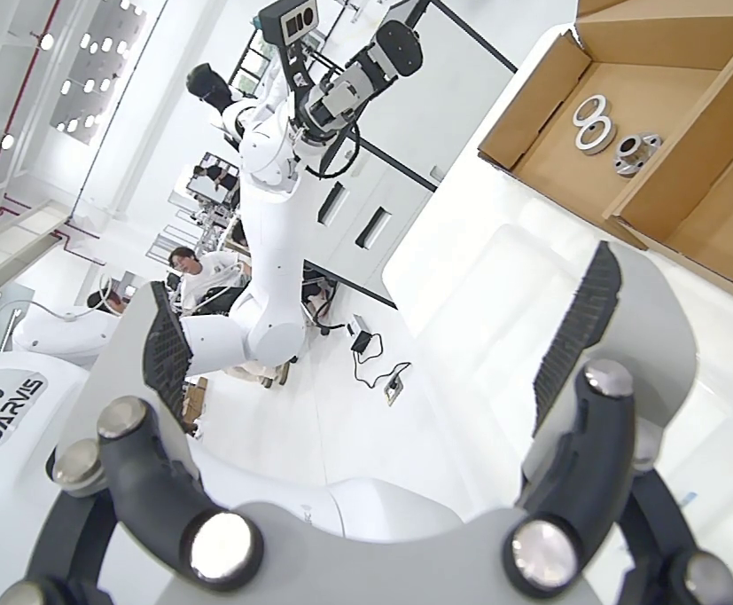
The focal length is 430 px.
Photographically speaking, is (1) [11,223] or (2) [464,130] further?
(1) [11,223]

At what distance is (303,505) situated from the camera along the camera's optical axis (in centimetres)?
45.3

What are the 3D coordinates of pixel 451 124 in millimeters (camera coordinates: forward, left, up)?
(1016, -198, 438)

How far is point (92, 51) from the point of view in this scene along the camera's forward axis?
4360 mm

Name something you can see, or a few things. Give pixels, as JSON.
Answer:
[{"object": "rings", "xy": [594, 124]}]

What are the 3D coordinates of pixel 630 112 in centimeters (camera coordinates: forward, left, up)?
(48.6, -32.5, 23.4)

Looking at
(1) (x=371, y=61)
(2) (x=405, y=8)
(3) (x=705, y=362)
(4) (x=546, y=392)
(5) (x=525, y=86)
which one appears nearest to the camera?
(4) (x=546, y=392)

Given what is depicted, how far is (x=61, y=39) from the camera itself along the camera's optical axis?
13.781 ft

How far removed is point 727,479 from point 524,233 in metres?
0.363

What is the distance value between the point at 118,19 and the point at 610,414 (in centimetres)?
574.7

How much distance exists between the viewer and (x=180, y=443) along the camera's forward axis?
8.3 centimetres

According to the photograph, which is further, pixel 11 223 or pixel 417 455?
pixel 11 223

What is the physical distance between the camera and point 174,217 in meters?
5.309

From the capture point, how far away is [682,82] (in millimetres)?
433

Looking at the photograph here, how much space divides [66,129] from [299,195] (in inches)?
227.21

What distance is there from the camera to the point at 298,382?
3.311 m

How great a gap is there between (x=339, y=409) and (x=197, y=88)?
1800 mm

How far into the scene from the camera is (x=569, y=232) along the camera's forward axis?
50.4 cm
